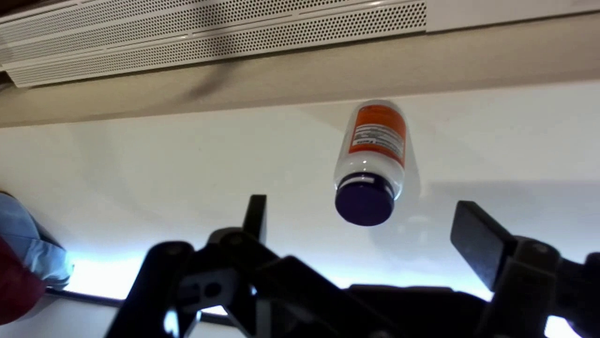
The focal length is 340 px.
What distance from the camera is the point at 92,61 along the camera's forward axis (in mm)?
568

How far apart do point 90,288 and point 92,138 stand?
0.45 metres

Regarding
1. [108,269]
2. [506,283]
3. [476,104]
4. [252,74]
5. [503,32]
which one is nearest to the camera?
[506,283]

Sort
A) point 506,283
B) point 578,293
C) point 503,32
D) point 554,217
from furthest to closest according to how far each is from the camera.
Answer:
1. point 503,32
2. point 554,217
3. point 578,293
4. point 506,283

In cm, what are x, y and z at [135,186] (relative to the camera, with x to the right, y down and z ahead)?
(-22.2, 2.1, 46.4)

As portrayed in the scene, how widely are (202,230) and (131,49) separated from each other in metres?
0.30

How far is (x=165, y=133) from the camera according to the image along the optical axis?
0.39 m

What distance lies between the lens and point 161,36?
50.7 cm

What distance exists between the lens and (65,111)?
510mm

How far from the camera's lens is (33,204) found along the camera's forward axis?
0.57 metres

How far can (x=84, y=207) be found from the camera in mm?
534

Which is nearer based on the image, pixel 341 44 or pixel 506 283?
pixel 506 283

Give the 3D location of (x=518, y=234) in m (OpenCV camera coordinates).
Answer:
(0.222, 0.064, 0.349)

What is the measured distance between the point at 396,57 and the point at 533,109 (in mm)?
162

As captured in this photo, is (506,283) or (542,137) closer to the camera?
(506,283)

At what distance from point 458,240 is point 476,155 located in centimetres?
18.0

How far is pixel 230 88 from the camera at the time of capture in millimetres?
437

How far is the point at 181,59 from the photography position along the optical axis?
20.72 inches

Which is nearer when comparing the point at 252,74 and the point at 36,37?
the point at 252,74

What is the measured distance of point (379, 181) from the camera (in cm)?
22.0

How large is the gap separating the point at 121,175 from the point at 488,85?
1.426 ft

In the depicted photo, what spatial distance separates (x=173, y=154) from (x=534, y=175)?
37.0cm

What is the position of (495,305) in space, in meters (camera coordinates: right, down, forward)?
(0.045, 0.031, 0.080)
